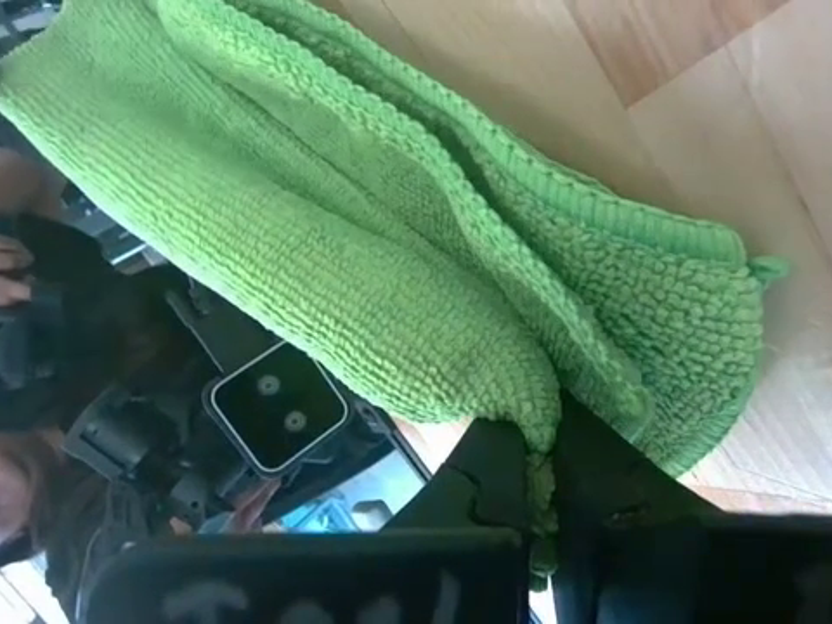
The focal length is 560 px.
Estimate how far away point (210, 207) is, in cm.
11.4
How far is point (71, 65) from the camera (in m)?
0.133
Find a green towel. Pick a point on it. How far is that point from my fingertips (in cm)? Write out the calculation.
Where the fingertips would meet: pixel (520, 409), depth ≈ 10.9 cm
Green towel: pixel (479, 285), depth ≈ 10.7 cm
Forward = object depth − fingertip depth = 10.7 − 10.9 = -0.2 cm
Right of the fingertips ≈ -0.8 cm
Down from the fingertips ≈ -2.4 cm
Distance = √(forward² + right² + down²) = √((-0.2)² + (-0.8)² + (-2.4)²) = 2.5 cm
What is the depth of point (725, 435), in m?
0.103
